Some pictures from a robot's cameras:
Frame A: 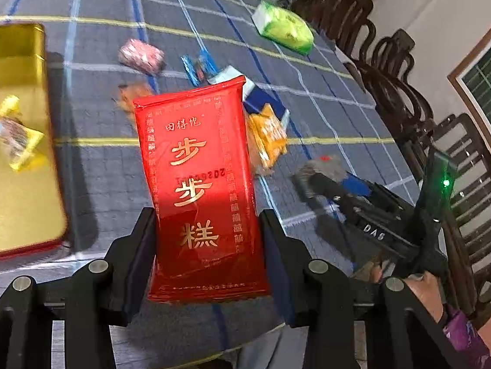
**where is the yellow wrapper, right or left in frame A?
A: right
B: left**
B

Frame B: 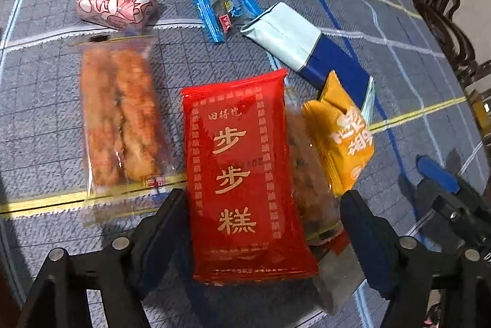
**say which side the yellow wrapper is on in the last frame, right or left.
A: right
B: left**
A

